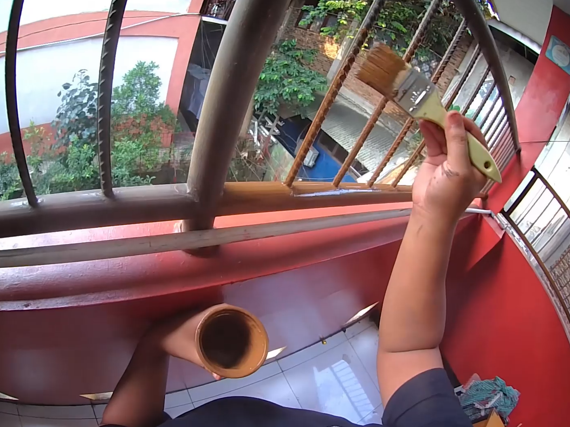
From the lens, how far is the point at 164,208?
0.258 meters

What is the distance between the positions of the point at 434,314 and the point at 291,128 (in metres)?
7.474

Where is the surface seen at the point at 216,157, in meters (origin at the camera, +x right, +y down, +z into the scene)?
(-0.070, -0.059, 0.248)

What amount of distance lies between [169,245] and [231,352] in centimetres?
16.9

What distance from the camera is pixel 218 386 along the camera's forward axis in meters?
1.128

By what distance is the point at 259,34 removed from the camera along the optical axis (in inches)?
6.60

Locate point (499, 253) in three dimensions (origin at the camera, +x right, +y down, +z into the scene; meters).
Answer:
(1.536, 0.267, 1.262)

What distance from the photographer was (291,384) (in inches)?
50.18

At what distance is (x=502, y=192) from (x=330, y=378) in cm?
182.8

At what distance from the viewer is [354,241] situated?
0.452 meters

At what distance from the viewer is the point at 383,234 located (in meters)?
0.485

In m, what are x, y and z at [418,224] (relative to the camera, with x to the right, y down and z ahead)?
(0.151, 0.011, 0.253)

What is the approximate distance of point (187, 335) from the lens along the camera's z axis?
0.897 feet

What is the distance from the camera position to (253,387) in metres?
1.194

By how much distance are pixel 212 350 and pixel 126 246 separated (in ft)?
0.588

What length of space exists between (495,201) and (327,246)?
1.710m

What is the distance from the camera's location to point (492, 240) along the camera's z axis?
112.3cm
